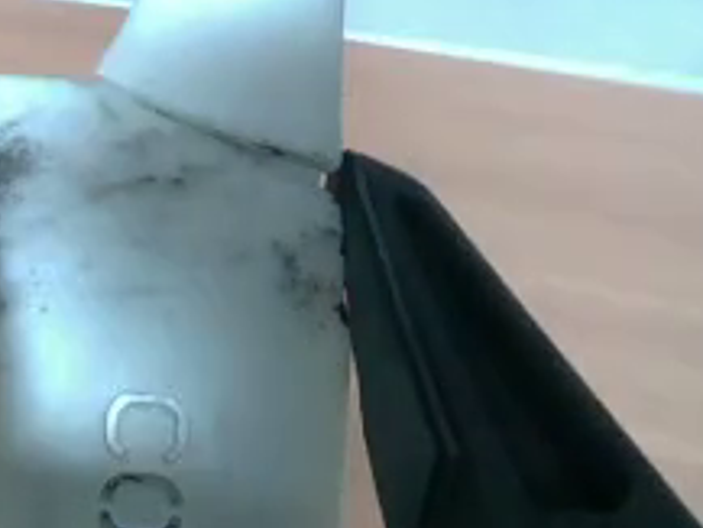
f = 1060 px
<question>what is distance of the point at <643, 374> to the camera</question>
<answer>About 0.554m.</answer>
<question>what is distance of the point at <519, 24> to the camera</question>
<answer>About 0.619m.</answer>
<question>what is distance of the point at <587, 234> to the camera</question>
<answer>About 0.609m.</answer>
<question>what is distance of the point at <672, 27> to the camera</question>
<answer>About 0.607m.</answer>
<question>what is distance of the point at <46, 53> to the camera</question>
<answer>About 0.635m.</answer>
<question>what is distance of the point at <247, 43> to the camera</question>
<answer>About 0.130m.</answer>
